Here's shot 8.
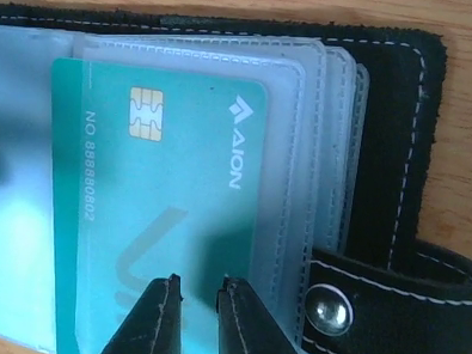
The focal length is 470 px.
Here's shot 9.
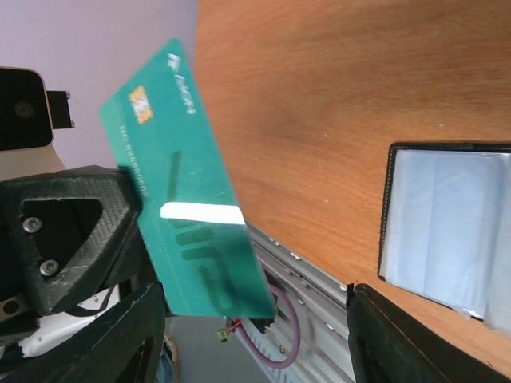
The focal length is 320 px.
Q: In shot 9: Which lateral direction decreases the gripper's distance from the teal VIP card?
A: left
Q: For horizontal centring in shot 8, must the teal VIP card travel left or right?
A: right
